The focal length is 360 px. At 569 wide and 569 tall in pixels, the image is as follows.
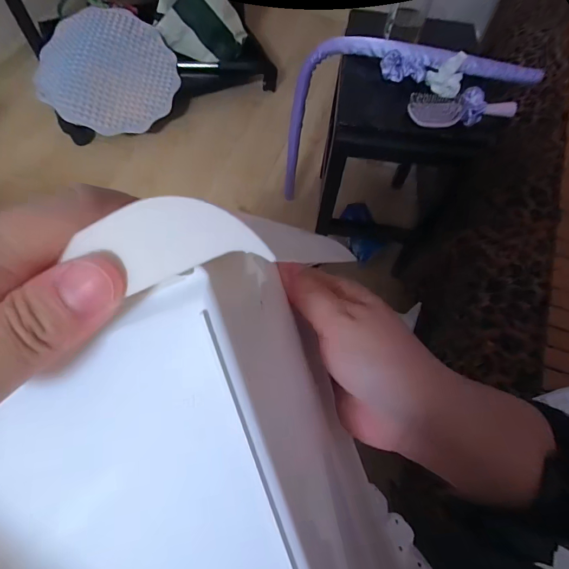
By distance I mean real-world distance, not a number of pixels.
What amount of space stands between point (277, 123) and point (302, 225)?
518 mm

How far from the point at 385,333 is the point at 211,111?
1330 mm

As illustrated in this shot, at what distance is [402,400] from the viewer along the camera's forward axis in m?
0.177

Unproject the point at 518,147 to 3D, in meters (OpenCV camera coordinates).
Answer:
(0.446, -0.261, 0.687)

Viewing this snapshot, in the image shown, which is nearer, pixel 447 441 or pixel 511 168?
pixel 447 441

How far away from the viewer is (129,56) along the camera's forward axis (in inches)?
45.84

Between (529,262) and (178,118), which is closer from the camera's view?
(529,262)

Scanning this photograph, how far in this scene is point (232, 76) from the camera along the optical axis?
1.282 meters

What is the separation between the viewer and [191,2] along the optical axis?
1134mm

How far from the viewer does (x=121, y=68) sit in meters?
1.147

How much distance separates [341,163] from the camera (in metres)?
0.692

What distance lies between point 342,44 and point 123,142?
799 mm

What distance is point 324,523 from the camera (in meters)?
0.184

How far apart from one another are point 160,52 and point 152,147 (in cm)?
34.1

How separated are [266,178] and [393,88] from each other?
0.545 metres

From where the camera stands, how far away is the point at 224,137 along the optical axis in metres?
1.246

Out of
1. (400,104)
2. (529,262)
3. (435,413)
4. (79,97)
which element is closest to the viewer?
(435,413)

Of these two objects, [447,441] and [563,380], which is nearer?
[447,441]

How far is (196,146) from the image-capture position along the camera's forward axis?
3.945 ft

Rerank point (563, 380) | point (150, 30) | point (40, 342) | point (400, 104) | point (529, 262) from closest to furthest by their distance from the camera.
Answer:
point (40, 342) → point (563, 380) → point (529, 262) → point (400, 104) → point (150, 30)

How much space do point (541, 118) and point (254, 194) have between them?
0.728m

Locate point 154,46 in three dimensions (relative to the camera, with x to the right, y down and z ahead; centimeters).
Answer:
(-43.2, -79.2, 119.7)

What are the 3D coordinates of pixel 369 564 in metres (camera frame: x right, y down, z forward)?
(0.047, 0.154, 0.197)
